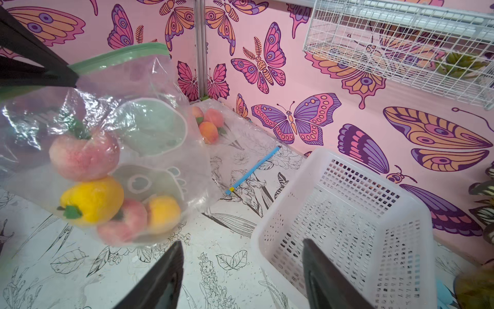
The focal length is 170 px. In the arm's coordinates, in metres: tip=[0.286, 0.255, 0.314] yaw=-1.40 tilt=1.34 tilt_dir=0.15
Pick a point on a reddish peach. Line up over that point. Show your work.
Reddish peach: pixel (85, 160)
Spot straight below the gripper: below the picture
Gap right in the picture ≈ -0.201 m
Gap up in the picture ≈ 0.124 m
Picture right, in the arm's axes = (cos(yaw), sin(yaw)) = (cos(-1.40), sin(-1.40)) = (0.170, -0.985)
Picture up, in the arm's axes = (-sin(yaw), cos(yaw)) = (0.985, 0.170)
Move = gap right × picture right + gap up × picture up = -0.201 × (0.170, -0.985) + 0.124 × (0.985, 0.170) = (0.088, 0.219) m
Target = tip + move = (0.286, 0.255) + (0.088, 0.219) = (0.374, 0.474) m
Length of the move = √(0.088² + 0.219²) = 0.236 m
Lined up already (within 0.02 m)? 0.236 ≥ 0.02, so no
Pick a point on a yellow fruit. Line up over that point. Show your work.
Yellow fruit: pixel (91, 202)
Spot straight below the gripper: below the picture
Gap right in the picture ≈ -0.200 m
Gap up in the picture ≈ 0.099 m
Picture right, in the arm's axes = (cos(yaw), sin(yaw)) = (cos(-1.40), sin(-1.40)) = (0.170, -0.985)
Picture up, in the arm's axes = (-sin(yaw), cos(yaw)) = (0.985, 0.170)
Move = gap right × picture right + gap up × picture up = -0.200 × (0.170, -0.985) + 0.099 × (0.985, 0.170) = (0.064, 0.214) m
Target = tip + move = (0.286, 0.255) + (0.064, 0.214) = (0.350, 0.469) m
Length of the move = √(0.064² + 0.214²) = 0.223 m
Lined up already (within 0.02 m)? 0.223 ≥ 0.02, so no
